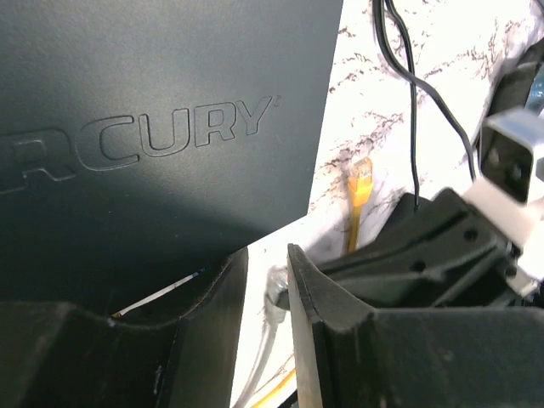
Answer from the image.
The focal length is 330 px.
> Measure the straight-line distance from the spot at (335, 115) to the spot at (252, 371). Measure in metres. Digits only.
0.185
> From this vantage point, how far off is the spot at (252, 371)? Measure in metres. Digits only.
0.240
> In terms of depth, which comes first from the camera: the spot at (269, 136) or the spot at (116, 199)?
spot at (116, 199)
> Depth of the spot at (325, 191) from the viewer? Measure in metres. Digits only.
0.204
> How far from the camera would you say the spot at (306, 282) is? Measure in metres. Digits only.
0.099
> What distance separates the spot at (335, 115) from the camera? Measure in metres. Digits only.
0.176
